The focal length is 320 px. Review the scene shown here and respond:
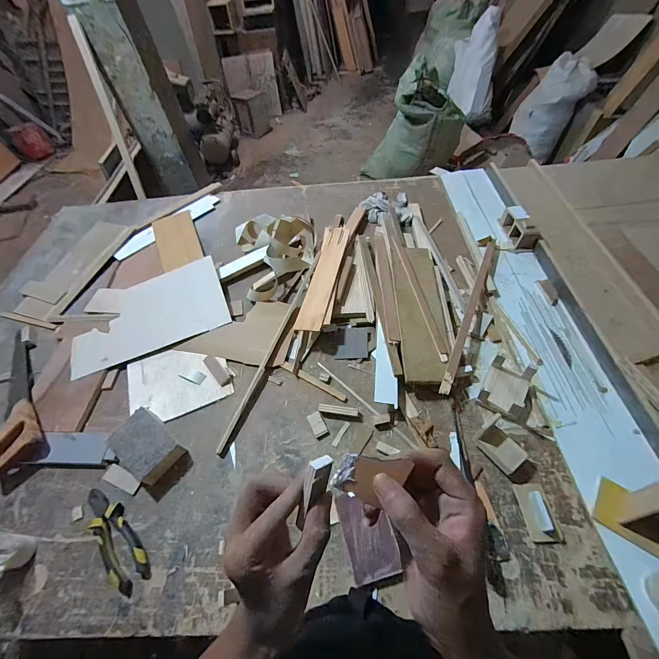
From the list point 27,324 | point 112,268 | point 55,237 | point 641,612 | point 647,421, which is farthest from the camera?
point 55,237

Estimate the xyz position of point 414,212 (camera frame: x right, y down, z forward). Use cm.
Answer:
(26.9, -36.8, 100.1)

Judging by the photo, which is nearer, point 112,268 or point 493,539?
point 493,539

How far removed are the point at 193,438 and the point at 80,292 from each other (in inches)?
24.32

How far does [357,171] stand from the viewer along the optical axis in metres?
2.59

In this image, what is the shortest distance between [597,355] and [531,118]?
2.21 meters

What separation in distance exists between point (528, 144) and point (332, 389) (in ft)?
7.71

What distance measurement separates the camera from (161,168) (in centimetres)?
149.8

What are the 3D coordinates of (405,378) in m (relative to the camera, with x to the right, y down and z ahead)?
(0.155, 0.100, 0.648)

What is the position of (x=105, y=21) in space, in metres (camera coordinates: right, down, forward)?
(-0.798, -1.097, 1.131)

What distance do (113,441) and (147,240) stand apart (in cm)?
66.4

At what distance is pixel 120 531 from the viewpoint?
561 millimetres

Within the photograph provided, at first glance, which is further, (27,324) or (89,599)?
(27,324)

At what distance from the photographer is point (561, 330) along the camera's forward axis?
2.375 feet

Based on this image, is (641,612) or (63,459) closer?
(641,612)

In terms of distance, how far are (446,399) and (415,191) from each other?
74.9cm

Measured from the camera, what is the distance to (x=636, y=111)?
186.1 centimetres

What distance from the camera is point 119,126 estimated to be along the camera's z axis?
1.36 metres

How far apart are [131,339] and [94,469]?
12.22 inches

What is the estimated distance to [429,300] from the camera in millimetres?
753

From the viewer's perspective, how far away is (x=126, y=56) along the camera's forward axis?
1.21 metres

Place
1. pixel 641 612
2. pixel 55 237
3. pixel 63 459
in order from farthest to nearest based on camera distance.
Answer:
pixel 55 237, pixel 63 459, pixel 641 612

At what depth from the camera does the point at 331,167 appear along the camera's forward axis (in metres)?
2.62
